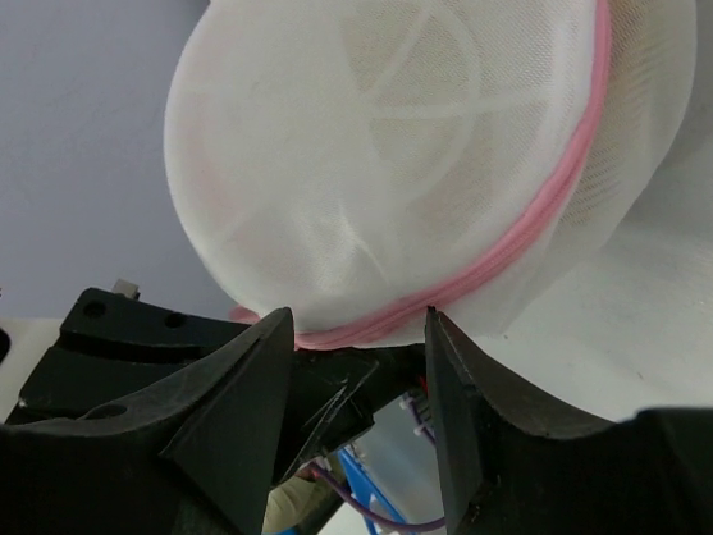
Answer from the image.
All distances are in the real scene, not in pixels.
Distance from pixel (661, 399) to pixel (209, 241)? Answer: 236mm
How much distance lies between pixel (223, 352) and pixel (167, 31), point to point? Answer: 574mm
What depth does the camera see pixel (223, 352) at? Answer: 108mm
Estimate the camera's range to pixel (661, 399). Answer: 252mm
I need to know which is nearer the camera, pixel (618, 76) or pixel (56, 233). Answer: pixel (618, 76)
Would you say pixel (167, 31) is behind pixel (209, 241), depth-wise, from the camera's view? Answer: yep
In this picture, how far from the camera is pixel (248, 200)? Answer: 162mm
